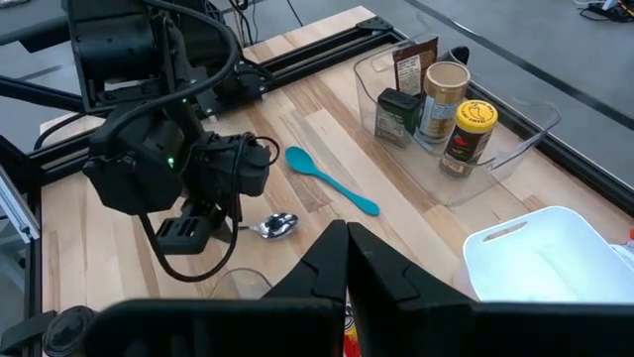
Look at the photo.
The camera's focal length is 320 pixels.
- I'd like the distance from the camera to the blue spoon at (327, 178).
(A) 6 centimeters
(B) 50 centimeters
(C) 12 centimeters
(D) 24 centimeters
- B
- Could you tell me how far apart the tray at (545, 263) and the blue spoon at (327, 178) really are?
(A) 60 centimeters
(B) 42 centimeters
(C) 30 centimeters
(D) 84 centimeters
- C
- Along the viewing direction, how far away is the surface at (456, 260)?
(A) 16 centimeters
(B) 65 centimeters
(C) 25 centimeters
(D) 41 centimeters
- D
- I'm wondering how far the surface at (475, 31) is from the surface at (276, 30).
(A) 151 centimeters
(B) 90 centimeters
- A
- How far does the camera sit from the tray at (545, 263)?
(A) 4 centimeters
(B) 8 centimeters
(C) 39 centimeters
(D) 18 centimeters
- C
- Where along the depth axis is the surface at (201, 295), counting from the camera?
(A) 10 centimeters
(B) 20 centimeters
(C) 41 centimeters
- C
